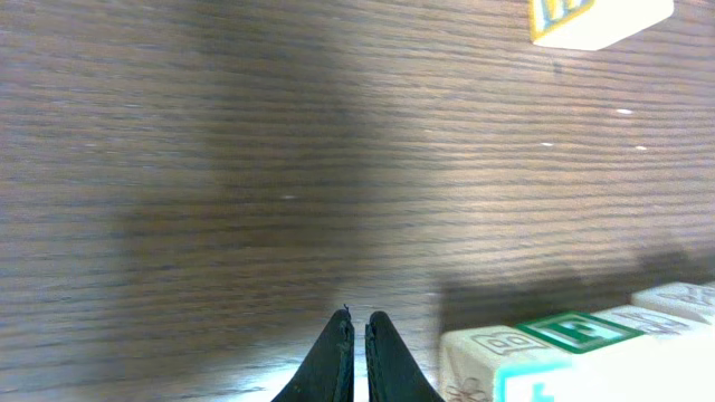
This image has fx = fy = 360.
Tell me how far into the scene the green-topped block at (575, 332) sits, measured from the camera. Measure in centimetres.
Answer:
The camera is 12.4 centimetres from the green-topped block at (575, 332).
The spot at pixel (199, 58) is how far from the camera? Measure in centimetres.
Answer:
I'd say 10.9 centimetres.
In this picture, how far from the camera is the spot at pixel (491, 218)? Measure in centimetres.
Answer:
About 13.6 centimetres from the camera.
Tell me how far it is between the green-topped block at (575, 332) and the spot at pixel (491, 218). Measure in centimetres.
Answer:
~4.8 centimetres
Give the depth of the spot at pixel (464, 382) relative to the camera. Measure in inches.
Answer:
Estimated at 4.4 inches.
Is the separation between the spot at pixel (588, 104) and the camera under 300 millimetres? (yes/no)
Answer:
Yes
